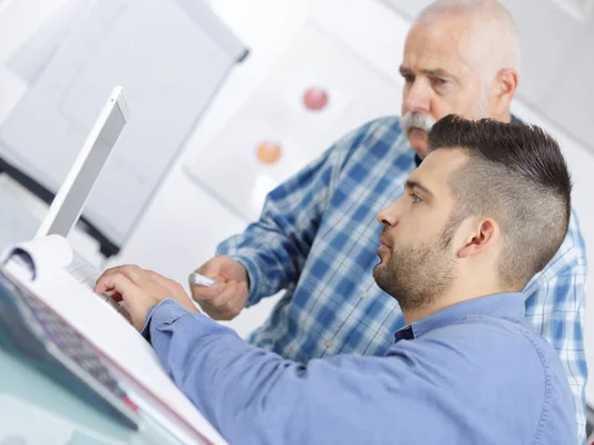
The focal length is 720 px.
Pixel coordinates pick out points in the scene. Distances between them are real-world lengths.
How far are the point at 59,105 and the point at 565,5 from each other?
134cm

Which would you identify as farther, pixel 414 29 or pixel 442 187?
pixel 414 29

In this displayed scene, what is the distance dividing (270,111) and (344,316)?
44.1 inches

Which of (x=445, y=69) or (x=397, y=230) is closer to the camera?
(x=397, y=230)

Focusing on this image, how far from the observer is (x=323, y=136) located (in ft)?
7.30

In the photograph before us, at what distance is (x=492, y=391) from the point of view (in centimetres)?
72

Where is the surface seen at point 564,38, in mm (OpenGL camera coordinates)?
(695, 480, -1872)

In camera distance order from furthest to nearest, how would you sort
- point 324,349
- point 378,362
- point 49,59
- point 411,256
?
1. point 49,59
2. point 324,349
3. point 411,256
4. point 378,362

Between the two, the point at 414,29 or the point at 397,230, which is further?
the point at 414,29

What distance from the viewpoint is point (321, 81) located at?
222 centimetres

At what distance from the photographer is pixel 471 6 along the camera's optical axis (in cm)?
135

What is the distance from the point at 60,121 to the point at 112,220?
30 centimetres

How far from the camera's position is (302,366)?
2.52 ft

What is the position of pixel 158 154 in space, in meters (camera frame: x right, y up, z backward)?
(-0.40, 0.20, -2.09)

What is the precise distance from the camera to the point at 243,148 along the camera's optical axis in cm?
223

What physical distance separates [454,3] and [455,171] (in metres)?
0.54

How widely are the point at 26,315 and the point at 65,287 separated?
5 centimetres

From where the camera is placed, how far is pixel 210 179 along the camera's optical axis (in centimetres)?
222

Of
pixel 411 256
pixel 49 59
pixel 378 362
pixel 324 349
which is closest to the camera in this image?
pixel 378 362

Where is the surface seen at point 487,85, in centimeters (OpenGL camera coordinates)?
(35, 25, -132)

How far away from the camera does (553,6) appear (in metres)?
1.85

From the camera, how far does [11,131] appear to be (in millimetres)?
1855

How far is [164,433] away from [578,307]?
2.42 feet
